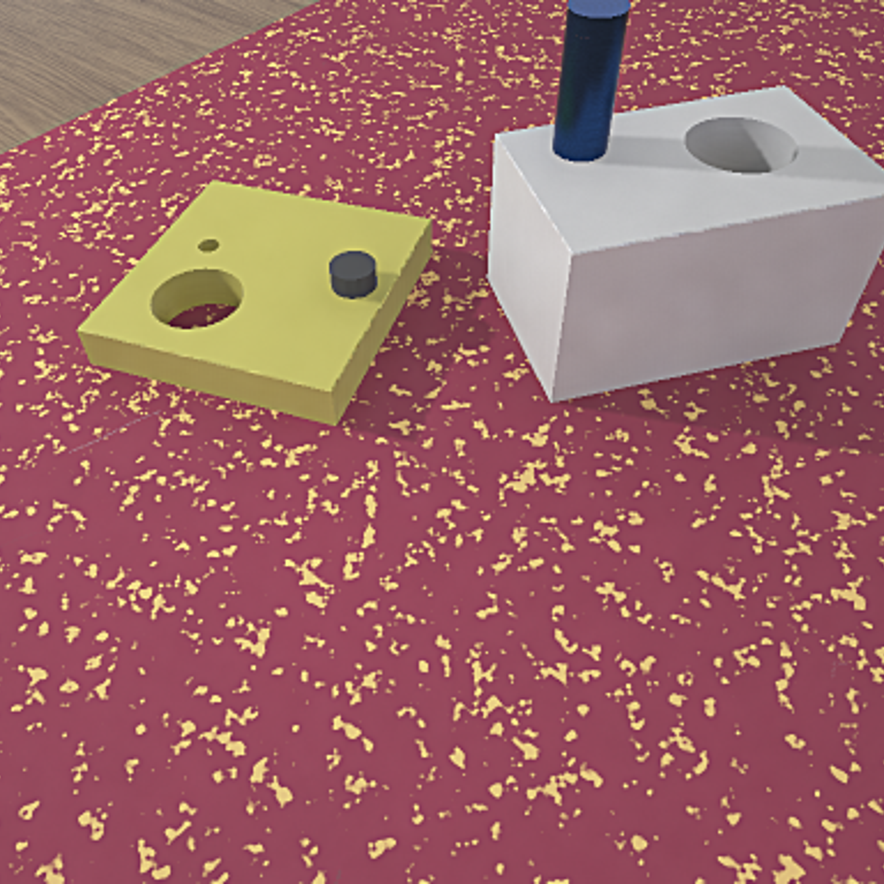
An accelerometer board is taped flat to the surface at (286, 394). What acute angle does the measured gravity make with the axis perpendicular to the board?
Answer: 90 deg
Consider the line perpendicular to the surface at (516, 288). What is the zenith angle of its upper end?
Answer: 90 deg
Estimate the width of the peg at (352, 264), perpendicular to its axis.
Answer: 1.7 centimetres
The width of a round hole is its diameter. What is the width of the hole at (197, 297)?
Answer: 3.4 centimetres
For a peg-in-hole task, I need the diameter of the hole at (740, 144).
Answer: 3.6 centimetres
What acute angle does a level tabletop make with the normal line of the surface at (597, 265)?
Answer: 0 deg
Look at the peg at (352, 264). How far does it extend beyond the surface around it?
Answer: 0.9 centimetres
